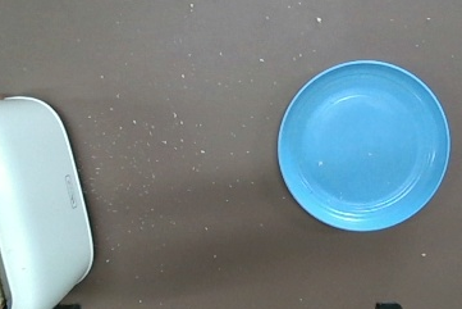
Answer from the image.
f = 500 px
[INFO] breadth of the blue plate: 19.7cm
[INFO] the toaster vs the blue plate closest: The toaster
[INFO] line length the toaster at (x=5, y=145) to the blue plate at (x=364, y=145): 37.8cm
